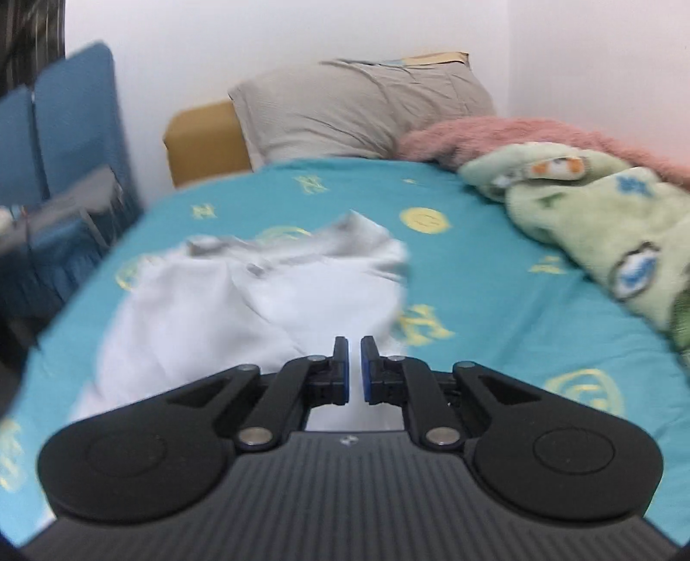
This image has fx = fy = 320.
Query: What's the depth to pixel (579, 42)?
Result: Approx. 51.9 centimeters.
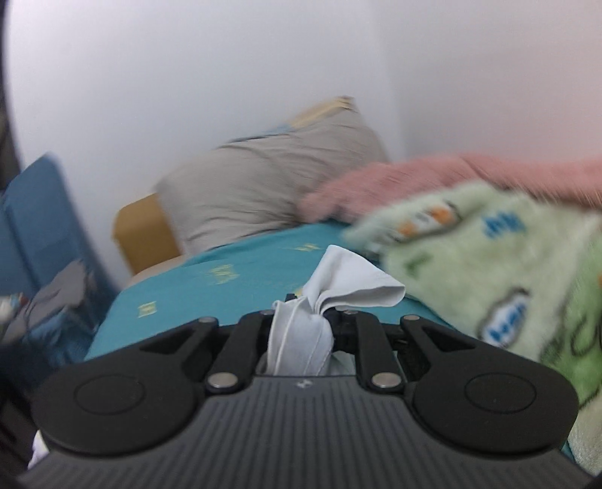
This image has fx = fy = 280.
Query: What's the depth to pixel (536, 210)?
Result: Approx. 28.1 centimeters.
